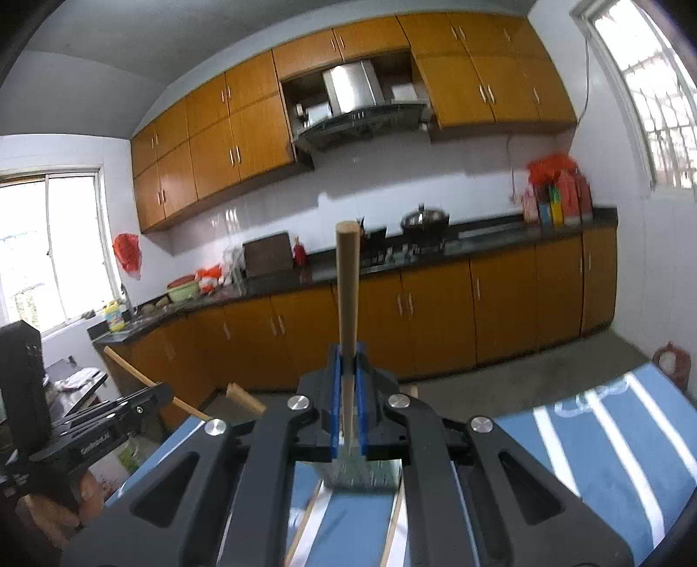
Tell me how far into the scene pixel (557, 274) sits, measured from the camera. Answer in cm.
That's 120.5 cm.
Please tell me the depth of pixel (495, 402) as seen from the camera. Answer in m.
It's 1.150 m away.
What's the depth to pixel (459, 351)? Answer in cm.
143.2 cm.
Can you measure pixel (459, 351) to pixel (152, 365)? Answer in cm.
~188.3 cm
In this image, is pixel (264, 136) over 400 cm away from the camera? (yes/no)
no
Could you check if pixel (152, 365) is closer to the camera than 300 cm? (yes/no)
yes
